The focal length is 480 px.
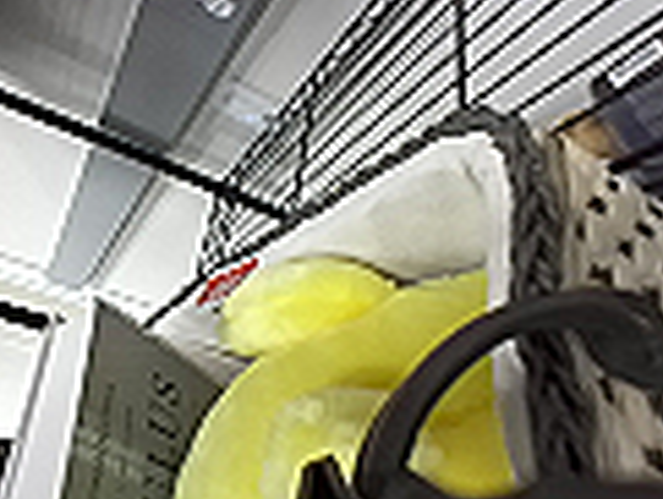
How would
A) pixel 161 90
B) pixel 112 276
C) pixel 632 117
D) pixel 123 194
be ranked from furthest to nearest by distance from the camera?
pixel 112 276 → pixel 123 194 → pixel 161 90 → pixel 632 117

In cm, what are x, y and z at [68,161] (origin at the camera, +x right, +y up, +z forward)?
(-52.7, 17.7, 89.9)

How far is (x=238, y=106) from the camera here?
0.75 meters

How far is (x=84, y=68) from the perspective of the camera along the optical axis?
2.303 feet

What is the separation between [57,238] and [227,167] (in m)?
0.64

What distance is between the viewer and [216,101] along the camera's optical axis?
737 mm

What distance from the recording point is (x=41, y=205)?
1070mm

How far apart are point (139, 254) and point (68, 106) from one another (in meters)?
0.59

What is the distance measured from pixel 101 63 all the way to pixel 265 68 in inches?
10.06

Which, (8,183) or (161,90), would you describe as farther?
(8,183)

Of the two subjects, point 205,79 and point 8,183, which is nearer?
point 205,79

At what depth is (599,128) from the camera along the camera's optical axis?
0.54 m

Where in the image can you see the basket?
[627, 249]

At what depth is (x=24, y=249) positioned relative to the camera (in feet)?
4.23

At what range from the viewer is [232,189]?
0.84m

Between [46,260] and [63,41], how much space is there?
2.875 ft

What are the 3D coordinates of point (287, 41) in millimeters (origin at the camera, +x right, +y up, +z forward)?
(-59, 277, 634)

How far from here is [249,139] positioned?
0.81m
